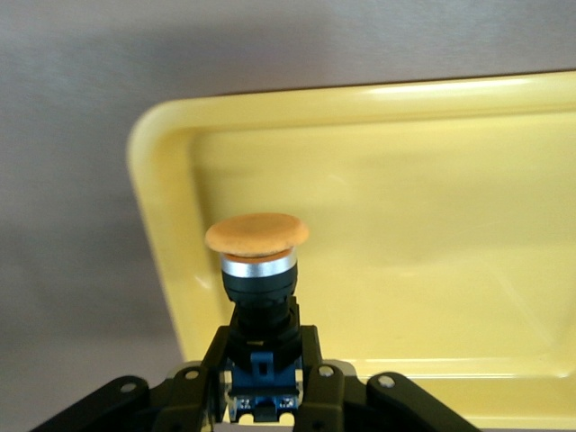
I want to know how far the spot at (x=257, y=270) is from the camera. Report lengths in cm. 12.4
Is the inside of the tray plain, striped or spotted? Plain
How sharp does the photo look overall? The photo looks somewhat soft and slightly blurry.
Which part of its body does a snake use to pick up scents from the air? Its tongue
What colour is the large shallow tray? Yellow
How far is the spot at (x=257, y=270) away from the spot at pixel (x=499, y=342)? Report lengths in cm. 24.1
